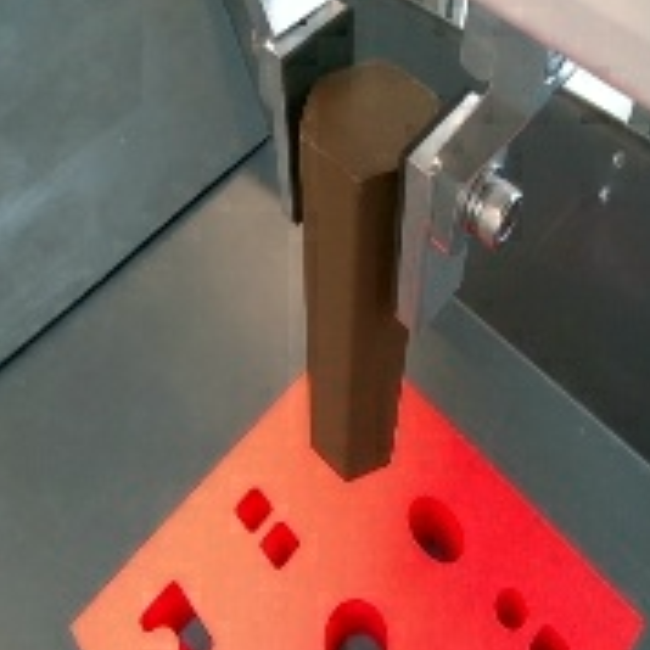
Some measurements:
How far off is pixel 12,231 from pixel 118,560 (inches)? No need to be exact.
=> 9 inches.
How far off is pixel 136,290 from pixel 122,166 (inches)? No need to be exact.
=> 3 inches.
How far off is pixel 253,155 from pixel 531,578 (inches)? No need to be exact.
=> 16 inches.
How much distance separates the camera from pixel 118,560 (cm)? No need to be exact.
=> 39 centimeters.
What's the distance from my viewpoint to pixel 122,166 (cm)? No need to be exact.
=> 52 centimeters.
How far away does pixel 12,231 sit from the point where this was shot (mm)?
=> 480 millimeters.
